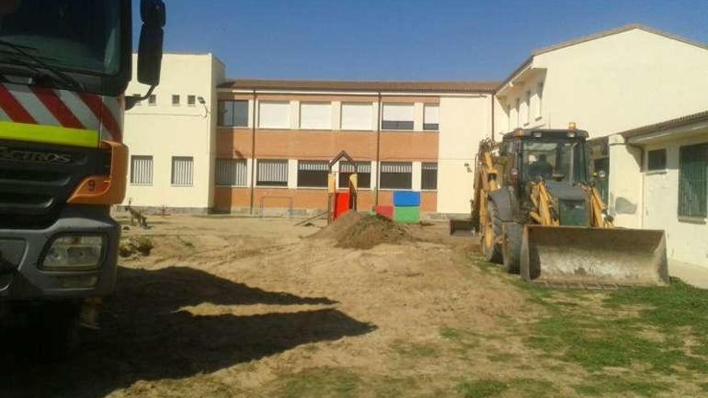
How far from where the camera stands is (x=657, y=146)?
60.2 ft

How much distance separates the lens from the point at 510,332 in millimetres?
8469

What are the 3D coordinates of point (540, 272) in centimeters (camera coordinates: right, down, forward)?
(332, 132, 1236)

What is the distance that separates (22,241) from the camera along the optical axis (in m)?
4.64

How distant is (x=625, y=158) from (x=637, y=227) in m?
1.95

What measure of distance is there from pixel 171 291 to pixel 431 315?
4042mm

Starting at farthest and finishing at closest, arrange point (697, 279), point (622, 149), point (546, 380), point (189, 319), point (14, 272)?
point (622, 149) > point (697, 279) > point (189, 319) > point (546, 380) > point (14, 272)

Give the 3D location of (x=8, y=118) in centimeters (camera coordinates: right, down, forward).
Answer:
(-234, -55, 469)

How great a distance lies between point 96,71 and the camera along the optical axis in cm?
519

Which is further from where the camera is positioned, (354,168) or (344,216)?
(354,168)

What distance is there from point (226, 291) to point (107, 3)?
20.6 feet

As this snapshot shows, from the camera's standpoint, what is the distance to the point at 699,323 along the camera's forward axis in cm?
895

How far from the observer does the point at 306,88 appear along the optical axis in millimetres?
37531

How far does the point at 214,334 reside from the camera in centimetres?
768

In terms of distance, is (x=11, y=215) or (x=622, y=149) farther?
(x=622, y=149)

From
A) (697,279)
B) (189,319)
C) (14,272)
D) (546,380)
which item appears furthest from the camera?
(697,279)

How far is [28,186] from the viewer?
473 cm

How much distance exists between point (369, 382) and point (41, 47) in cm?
382

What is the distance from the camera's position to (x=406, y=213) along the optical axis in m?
30.2

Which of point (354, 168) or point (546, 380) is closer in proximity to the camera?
point (546, 380)

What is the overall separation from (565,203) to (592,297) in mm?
2343

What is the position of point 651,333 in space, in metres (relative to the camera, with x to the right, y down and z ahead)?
(3.66, 1.65, 8.52)

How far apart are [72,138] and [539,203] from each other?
1015cm
